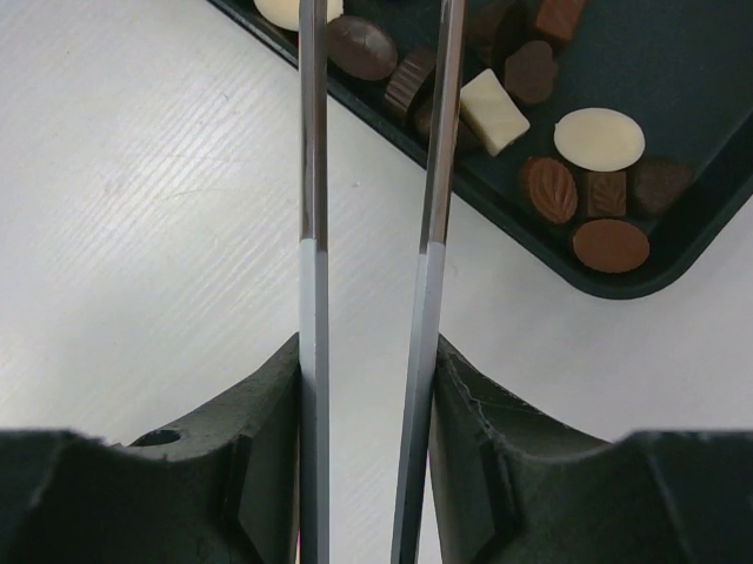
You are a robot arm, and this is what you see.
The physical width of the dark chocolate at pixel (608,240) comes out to 25 millimeters.
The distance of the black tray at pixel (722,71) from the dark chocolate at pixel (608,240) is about 99 millimeters.
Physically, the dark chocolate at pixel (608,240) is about 37 millimeters in length.
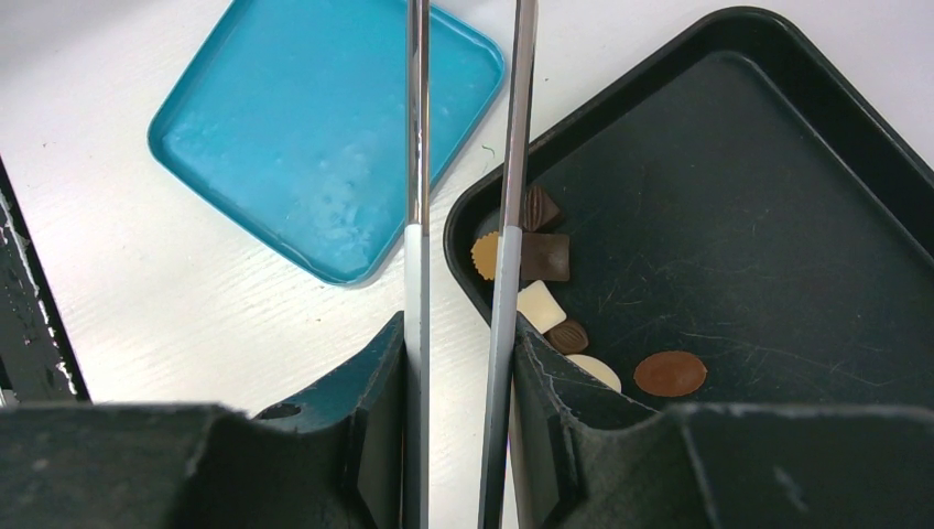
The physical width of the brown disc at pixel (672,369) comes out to 25 millimeters.
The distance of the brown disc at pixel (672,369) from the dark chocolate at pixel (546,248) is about 97 millimeters.
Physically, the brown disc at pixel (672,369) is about 39 millimeters in length.
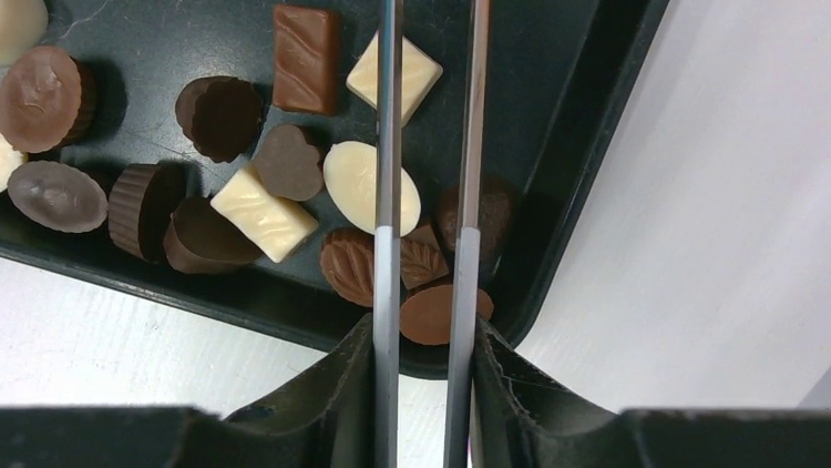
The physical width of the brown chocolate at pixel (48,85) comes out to 36 millimeters.
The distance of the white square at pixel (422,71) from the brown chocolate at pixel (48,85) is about 126 millimeters.
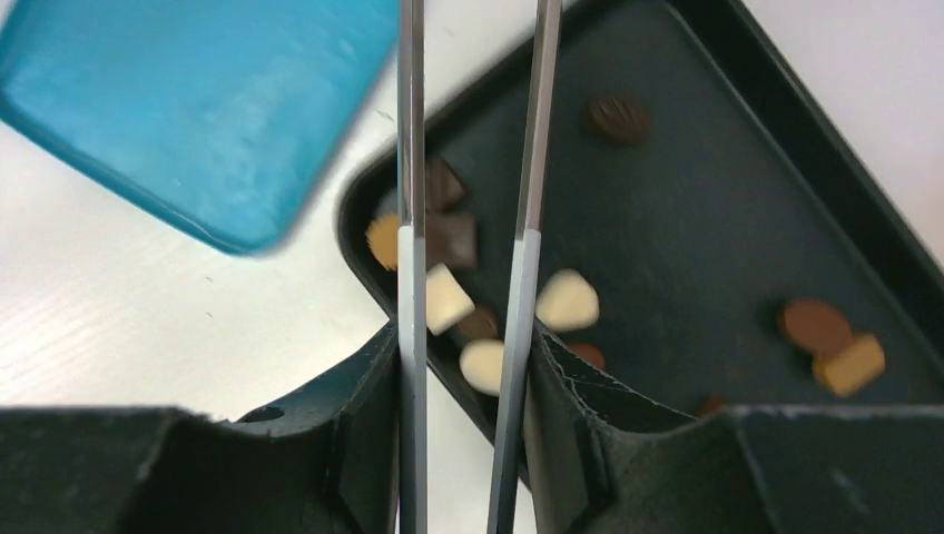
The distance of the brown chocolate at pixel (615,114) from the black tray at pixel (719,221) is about 86 millimeters.
